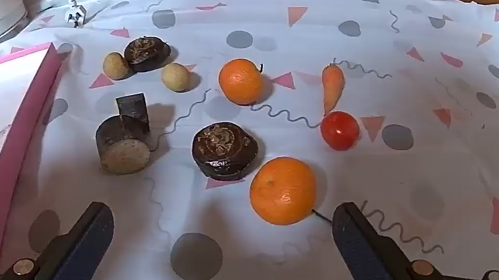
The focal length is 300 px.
Ignoring how they appear in the image, which is smaller: the close orange near <283, 184> or the red tomato near <340, 129>?
a: the red tomato b: the close orange
a

Which direction in the image, down or up, should the little carrot be moved toward the close orange near <283, 184>?
a: up b: down
b

Tell me whether the close orange near <283, 184> needs to go down or up in the image to reach the red tomato near <340, 129>.
a: down b: up
b

Taking the little carrot as the reference, is the close orange near <283, 184> closer or farther from the camera's point of view?
a: farther b: closer
b

